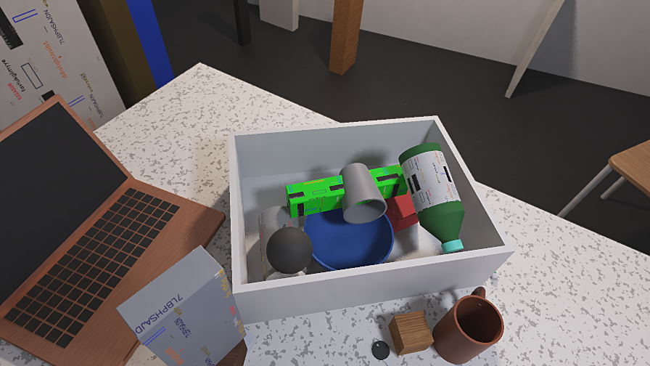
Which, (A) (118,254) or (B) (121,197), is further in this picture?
(B) (121,197)

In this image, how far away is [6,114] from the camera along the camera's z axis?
125.8cm

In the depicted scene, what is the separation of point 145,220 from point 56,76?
1.096m

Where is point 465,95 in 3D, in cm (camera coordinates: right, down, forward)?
(100.2, -62.4, 255.8)

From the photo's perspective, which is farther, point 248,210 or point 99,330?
point 248,210

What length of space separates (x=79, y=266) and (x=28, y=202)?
0.122 meters

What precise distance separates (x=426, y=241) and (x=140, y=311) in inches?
19.55

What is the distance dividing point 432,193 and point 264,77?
2227 mm

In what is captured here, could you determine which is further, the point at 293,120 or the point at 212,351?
the point at 293,120

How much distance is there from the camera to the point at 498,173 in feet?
6.857

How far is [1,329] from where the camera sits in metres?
0.508

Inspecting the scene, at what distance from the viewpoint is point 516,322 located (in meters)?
0.574

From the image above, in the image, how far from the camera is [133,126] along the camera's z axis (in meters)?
0.800

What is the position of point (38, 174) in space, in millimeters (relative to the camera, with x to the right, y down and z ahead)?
(-443, -13, 555)

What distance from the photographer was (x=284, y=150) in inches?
26.92

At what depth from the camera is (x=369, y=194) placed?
0.560 metres

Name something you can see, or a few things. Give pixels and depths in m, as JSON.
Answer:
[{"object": "key", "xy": [381, 351], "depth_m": 0.530}, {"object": "laptop", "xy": [81, 239], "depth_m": 0.603}, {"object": "ball", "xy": [289, 250], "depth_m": 0.480}, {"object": "mug", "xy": [473, 323], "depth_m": 0.537}]

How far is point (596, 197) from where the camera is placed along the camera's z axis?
2.024 metres
